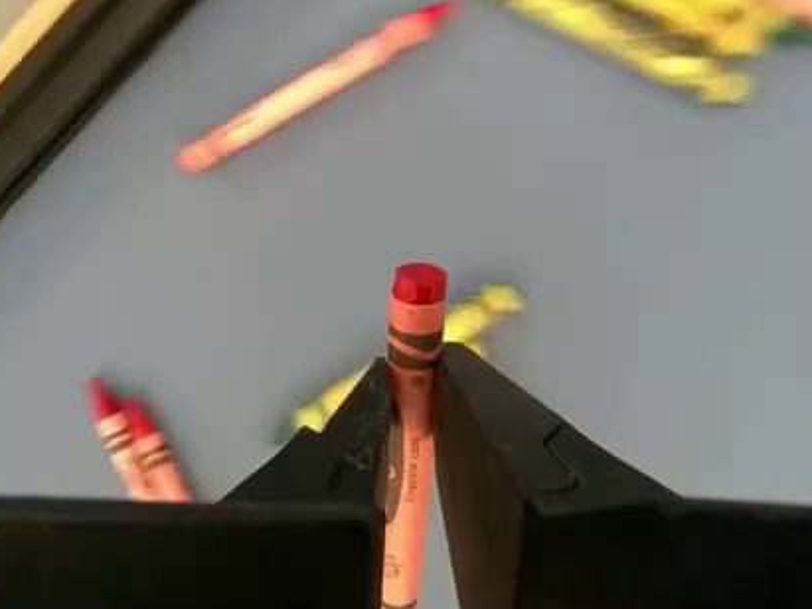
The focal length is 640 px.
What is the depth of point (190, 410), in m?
0.212
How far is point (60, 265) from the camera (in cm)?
20.8
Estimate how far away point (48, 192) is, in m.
0.205
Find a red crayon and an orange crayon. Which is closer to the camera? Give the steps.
Red crayon: at (153, 453), depth ≈ 21.0 cm
Orange crayon: at (407, 30), depth ≈ 18.3 cm
Depths: 18.3 < 21.0
Closer: orange crayon
